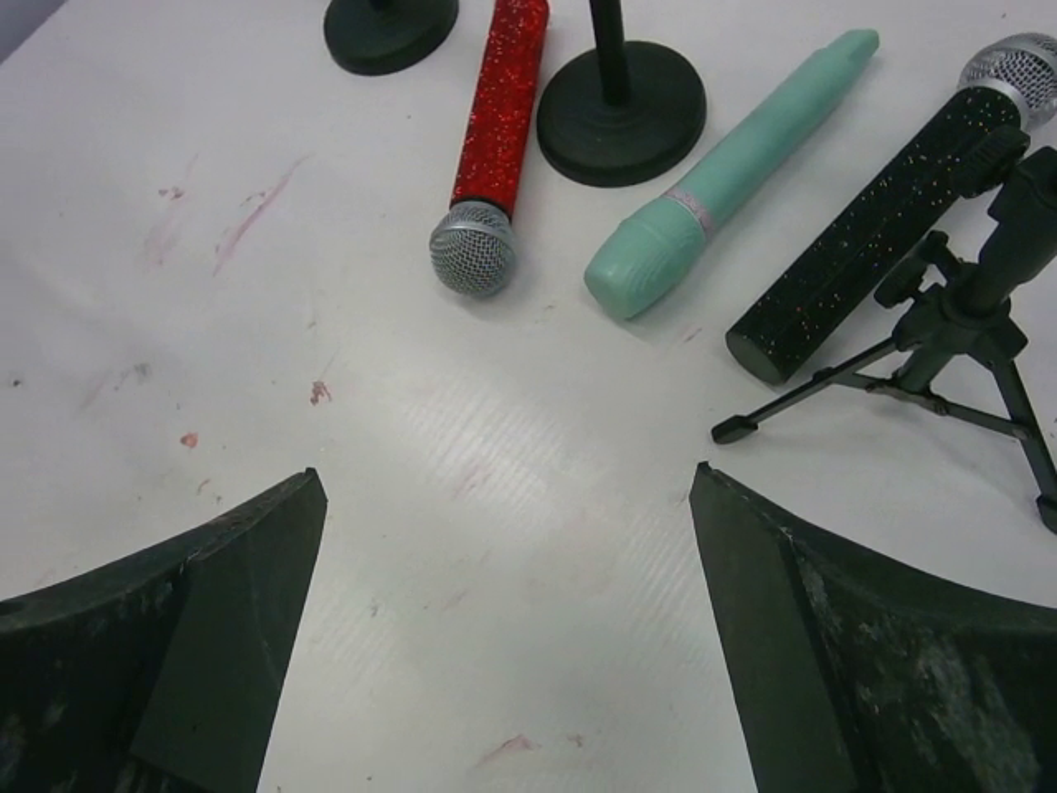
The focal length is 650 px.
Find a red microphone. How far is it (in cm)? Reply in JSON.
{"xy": [471, 243], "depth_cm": 36.1}
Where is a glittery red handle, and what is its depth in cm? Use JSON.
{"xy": [501, 116], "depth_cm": 40.6}
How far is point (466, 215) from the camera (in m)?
0.365
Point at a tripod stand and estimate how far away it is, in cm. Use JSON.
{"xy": [960, 318], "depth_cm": 23.7}
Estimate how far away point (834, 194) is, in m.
0.374
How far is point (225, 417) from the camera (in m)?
0.414
